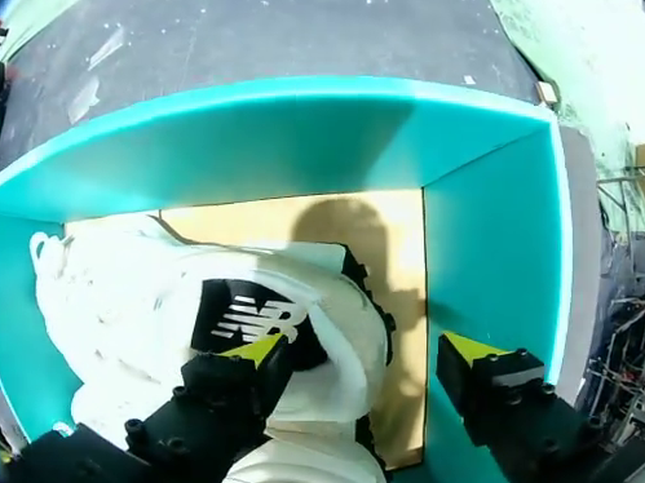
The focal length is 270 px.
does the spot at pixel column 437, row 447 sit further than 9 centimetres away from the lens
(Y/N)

Y

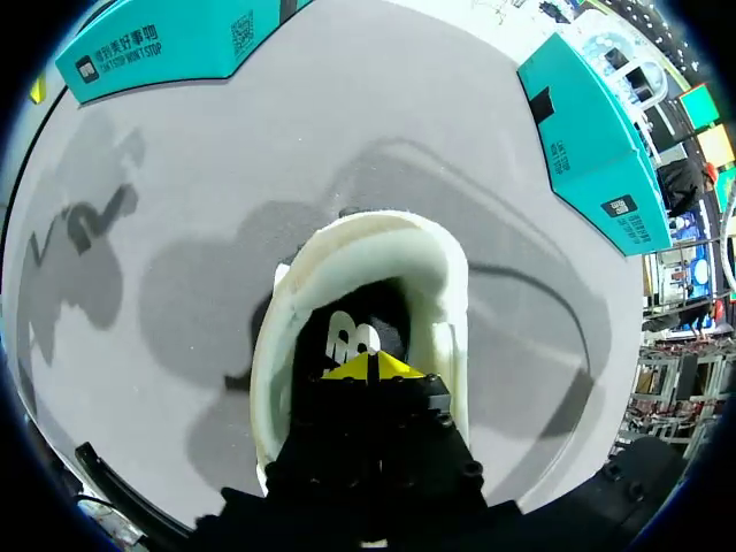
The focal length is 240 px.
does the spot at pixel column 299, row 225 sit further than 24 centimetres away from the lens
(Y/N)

N

